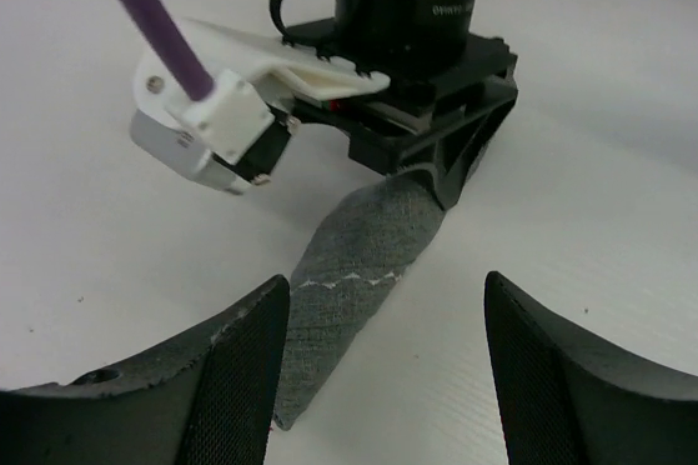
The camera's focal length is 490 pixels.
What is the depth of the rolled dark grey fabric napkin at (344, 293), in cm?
25.8
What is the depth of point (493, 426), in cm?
24.6
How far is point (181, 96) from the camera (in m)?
0.136
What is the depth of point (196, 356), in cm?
8.7
